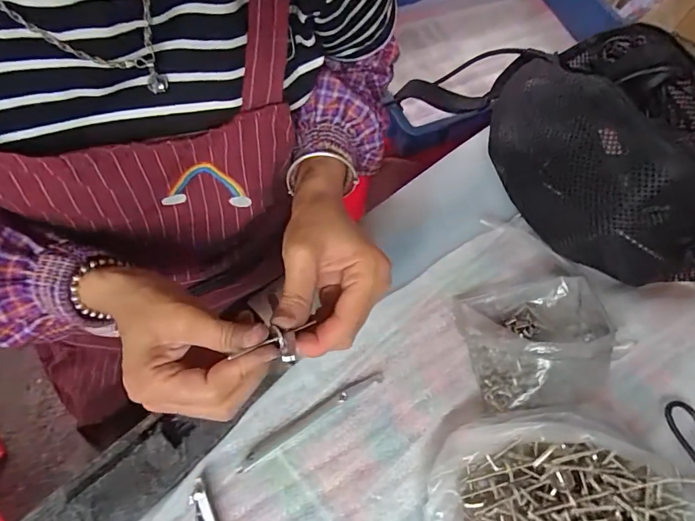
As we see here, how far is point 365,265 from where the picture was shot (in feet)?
0.92

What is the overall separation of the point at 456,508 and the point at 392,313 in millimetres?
153

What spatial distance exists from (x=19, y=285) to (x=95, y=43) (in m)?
0.16

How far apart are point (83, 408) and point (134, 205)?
272mm

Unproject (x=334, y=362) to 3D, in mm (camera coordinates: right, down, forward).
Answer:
(-11, 83, 361)

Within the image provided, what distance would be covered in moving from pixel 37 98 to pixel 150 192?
0.09 meters

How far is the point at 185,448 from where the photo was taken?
0.32 meters

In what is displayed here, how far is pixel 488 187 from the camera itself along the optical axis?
43.1 cm

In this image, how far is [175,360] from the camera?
0.26 meters

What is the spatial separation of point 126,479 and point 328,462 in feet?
0.46

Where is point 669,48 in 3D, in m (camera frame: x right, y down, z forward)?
(0.275, -0.181, 0.378)

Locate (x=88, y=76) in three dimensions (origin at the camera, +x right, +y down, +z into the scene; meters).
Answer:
(-0.142, -0.101, 0.244)

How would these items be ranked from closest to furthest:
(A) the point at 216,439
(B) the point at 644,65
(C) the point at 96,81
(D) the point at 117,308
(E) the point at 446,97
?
(C) the point at 96,81 < (D) the point at 117,308 < (A) the point at 216,439 < (B) the point at 644,65 < (E) the point at 446,97

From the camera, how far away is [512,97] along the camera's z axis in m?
0.44

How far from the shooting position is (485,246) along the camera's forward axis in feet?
1.37

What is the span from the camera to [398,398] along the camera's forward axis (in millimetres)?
355

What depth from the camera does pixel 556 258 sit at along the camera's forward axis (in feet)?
1.31

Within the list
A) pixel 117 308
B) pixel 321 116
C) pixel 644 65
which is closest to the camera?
pixel 117 308

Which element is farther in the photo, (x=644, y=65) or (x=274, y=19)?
(x=644, y=65)

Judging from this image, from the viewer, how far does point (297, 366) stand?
356 mm

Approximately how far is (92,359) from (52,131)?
29.2 centimetres

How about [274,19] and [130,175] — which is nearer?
[274,19]

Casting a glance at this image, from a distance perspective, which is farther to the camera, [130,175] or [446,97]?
[446,97]
